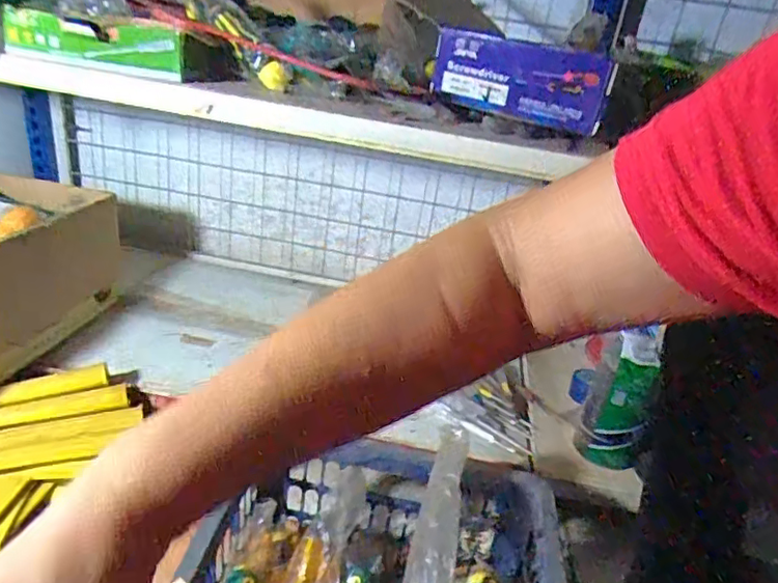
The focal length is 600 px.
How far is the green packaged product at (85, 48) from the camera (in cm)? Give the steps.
Edges: (3, 26), (182, 55)
Physical span ≈ 17.6 cm
Span in the image = √((182 - 3)² + (55 - 26)²) = 181 px
Depth = focal length · physical span / span in the image = 600 · 17.6 / 181 = 58.3 cm
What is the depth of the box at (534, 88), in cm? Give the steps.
Edges: (434, 62), (608, 96)
Physical span ≈ 17.6 cm
Span in the image = √((608 - 434)² + (96 - 62)²) = 177 px
Depth = focal length · physical span / span in the image = 600 · 17.6 / 177 = 59.7 cm
